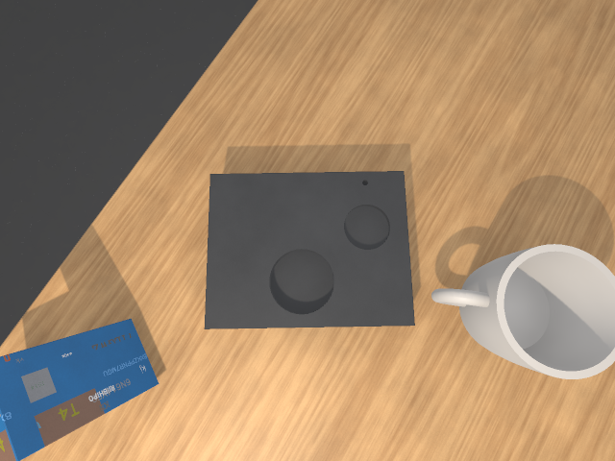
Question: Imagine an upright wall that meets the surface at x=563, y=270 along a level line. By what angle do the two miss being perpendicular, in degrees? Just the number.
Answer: 87

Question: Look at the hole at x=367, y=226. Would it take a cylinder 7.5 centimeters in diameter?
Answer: No.

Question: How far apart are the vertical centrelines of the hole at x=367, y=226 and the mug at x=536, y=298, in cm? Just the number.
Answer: 13.4

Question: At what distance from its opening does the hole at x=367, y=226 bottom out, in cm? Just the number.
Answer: 0.5

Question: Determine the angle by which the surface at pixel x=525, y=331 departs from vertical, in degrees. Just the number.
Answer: 90

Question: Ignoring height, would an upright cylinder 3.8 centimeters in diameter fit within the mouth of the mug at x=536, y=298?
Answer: Yes.

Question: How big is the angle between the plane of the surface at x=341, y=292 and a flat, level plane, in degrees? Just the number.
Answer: 0

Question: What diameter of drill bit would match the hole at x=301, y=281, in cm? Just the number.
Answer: 4.9

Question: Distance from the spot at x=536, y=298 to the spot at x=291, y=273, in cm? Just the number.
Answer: 20.4

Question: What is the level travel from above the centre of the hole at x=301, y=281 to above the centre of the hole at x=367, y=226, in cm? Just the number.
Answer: 6.5

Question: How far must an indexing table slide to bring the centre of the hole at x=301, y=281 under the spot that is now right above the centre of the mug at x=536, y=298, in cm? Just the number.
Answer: 17.0

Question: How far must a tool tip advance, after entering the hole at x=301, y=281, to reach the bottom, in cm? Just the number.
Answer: 1.1

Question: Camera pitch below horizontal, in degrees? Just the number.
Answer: 79

